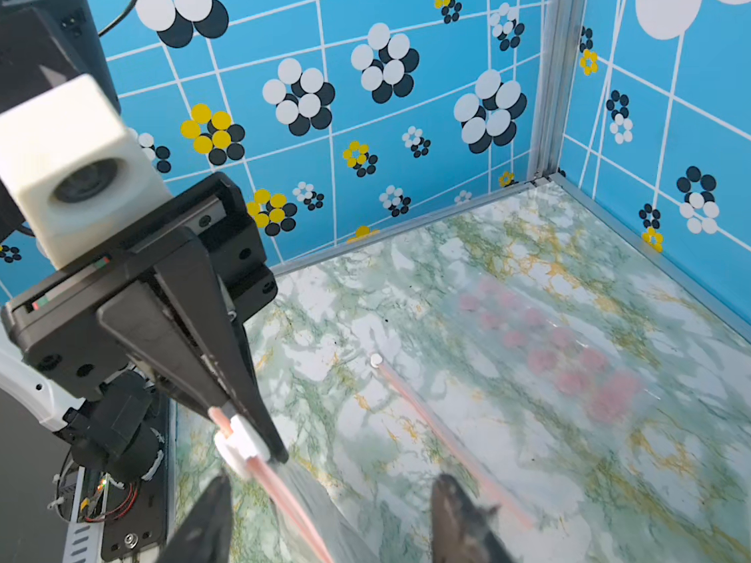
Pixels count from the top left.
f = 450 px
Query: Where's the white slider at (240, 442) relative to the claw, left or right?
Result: left
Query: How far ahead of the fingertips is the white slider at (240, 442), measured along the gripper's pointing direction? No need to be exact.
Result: ~40 millimetres
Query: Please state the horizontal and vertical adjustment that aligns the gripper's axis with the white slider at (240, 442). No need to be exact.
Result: 27 millimetres to the left, 30 millimetres down
